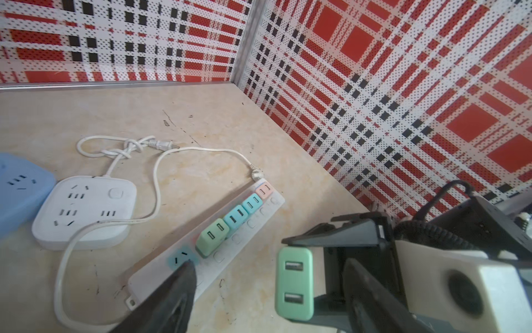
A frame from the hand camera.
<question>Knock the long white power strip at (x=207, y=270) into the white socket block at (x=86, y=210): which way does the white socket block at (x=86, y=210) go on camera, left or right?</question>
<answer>left</answer>
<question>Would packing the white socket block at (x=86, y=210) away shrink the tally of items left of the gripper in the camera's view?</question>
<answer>yes</answer>
